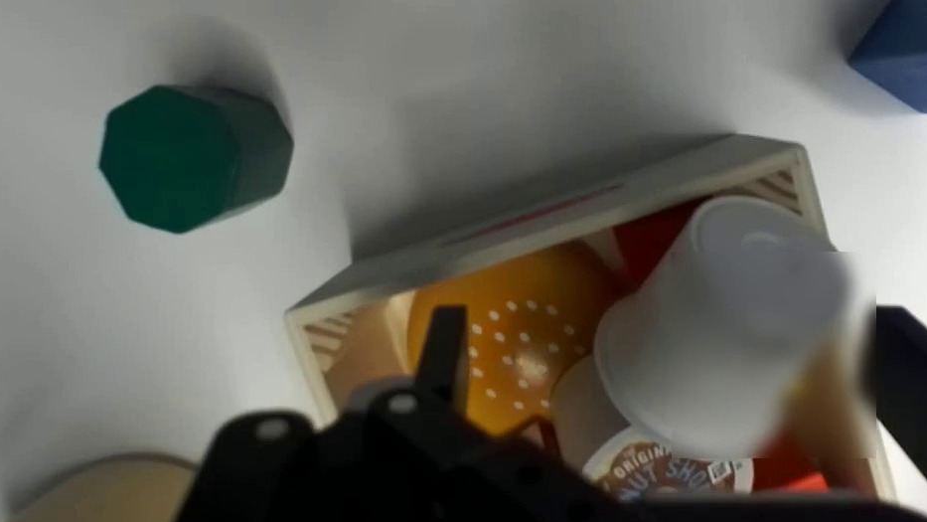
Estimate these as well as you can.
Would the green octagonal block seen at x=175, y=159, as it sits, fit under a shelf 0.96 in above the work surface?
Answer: Nope
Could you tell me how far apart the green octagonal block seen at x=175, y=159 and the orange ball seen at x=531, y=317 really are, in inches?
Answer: 4.1
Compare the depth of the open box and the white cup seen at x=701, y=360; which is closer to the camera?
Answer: white cup
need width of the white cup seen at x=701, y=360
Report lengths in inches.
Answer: 1.4
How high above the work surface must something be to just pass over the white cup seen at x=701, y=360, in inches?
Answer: 3.9
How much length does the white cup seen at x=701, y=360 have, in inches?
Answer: 2.2
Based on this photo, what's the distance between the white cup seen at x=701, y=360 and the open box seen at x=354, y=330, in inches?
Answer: 4.1
